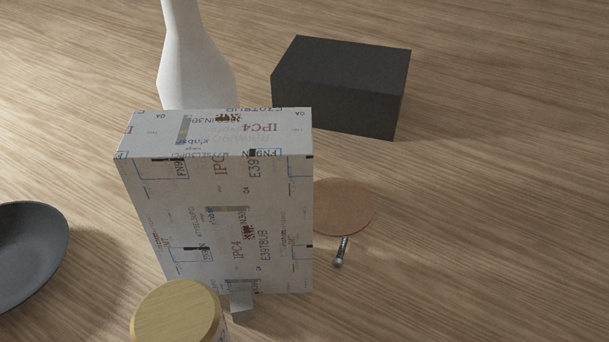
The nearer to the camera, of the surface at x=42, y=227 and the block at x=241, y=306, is the block at x=241, y=306.
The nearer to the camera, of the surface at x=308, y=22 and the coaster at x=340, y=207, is the coaster at x=340, y=207.
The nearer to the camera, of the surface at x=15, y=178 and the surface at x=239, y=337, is the surface at x=239, y=337.
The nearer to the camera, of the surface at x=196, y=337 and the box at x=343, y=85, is the surface at x=196, y=337.
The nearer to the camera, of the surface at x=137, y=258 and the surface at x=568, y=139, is the surface at x=137, y=258.
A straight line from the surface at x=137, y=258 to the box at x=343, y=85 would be 13.6 inches long.
